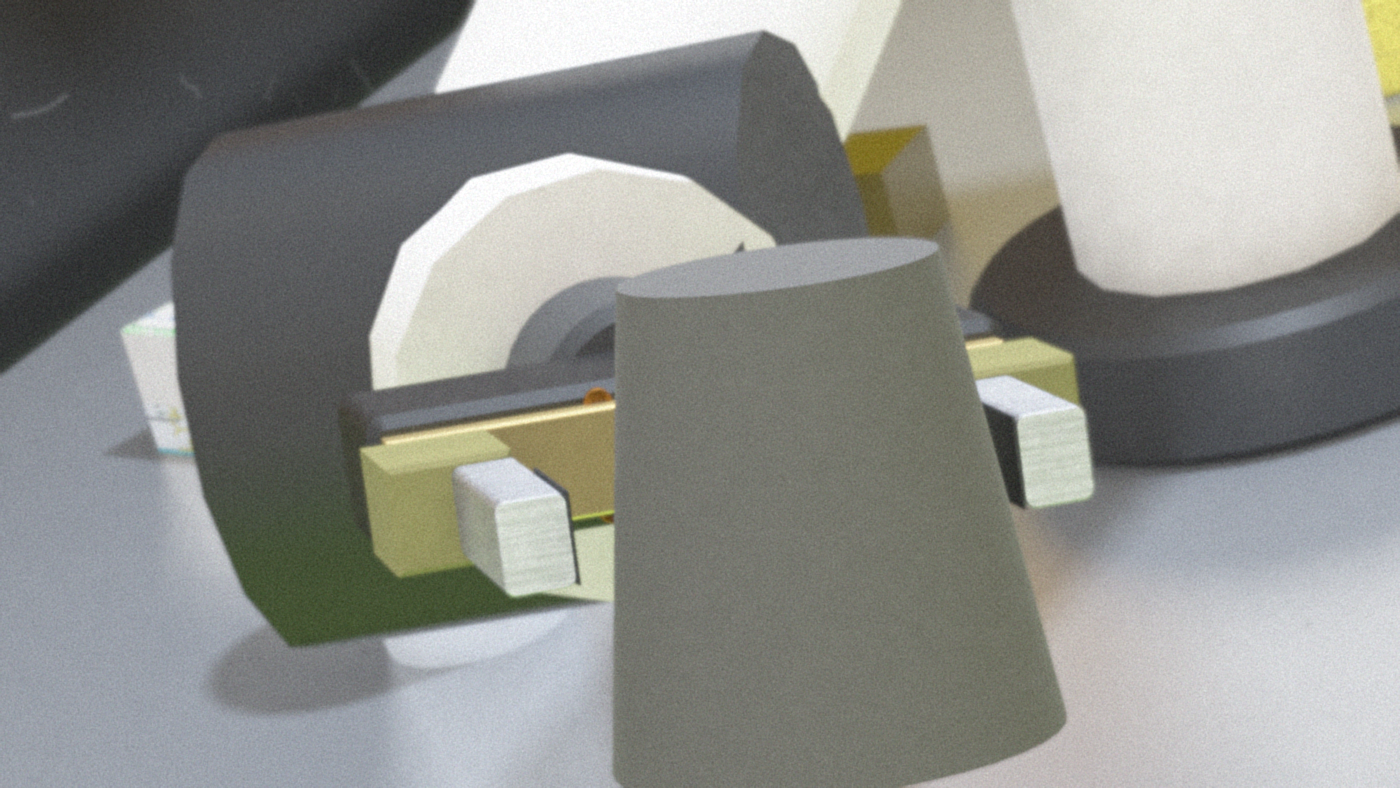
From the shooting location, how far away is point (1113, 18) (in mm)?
1264

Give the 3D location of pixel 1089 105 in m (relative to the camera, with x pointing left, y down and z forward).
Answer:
(-0.095, -0.070, 1.280)

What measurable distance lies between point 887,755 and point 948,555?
0.03 metres

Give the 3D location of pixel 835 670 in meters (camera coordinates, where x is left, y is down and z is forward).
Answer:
(-0.021, 0.043, 0.812)

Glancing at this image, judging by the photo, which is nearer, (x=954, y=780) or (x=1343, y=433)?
(x=954, y=780)

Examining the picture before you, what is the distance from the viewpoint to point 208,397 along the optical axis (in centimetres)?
103.0

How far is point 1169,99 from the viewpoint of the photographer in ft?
4.16

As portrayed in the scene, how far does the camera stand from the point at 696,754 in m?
0.82

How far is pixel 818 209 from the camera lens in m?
1.06

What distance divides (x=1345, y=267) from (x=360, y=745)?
0.27 m

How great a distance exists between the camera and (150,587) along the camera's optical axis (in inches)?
54.55

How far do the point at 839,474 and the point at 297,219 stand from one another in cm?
24.9

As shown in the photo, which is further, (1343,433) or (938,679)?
(1343,433)

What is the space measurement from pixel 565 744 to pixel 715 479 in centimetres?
41.0

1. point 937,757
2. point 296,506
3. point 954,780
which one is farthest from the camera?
point 954,780

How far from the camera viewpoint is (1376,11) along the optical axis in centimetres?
148.4

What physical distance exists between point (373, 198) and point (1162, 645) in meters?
0.25

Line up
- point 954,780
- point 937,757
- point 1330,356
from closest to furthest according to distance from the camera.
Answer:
point 937,757, point 954,780, point 1330,356

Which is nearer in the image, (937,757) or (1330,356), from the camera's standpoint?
(937,757)

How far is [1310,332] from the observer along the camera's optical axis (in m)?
1.26

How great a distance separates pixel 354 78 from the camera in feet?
5.92

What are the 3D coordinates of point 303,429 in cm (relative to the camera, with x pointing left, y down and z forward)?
(7.8, 0.7, 102.6)

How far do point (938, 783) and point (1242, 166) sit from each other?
0.20 m
